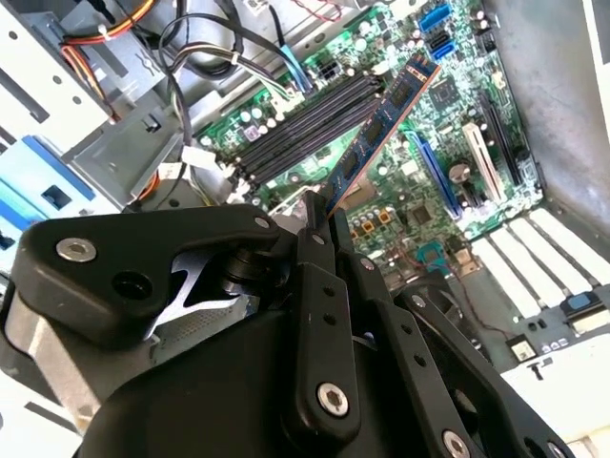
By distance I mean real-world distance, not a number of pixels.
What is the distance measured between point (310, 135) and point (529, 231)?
23.4 cm

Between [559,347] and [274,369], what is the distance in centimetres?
27.1

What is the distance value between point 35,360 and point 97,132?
6.98 inches

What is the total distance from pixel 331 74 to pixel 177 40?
4.76 inches

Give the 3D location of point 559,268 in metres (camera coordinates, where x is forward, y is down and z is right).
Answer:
(0.319, 0.034, 0.218)

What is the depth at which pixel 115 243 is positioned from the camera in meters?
0.076

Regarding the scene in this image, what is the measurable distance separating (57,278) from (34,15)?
266mm

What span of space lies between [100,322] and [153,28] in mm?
278

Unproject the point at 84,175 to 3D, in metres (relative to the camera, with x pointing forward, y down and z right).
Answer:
(0.189, -0.027, -0.111)

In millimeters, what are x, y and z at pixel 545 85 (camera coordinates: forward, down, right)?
(263, -101, 171)

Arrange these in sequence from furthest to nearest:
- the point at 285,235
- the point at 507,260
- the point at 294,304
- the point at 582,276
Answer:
the point at 507,260 > the point at 582,276 > the point at 285,235 > the point at 294,304

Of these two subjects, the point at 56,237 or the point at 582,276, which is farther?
the point at 582,276

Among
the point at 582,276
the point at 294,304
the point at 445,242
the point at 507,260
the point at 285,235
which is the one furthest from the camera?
the point at 445,242

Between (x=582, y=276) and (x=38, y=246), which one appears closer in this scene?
(x=38, y=246)

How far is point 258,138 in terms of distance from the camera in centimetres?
32.3

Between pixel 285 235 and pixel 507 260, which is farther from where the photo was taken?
pixel 507 260

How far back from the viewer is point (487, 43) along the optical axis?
28.9 cm

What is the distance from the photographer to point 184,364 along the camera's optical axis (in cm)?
6.4

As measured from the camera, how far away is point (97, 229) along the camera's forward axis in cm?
7.7

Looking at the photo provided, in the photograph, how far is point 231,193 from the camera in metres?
0.350

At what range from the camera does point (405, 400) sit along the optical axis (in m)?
0.071

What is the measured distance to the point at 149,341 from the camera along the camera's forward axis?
2.90 inches

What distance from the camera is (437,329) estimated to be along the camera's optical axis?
0.105 meters
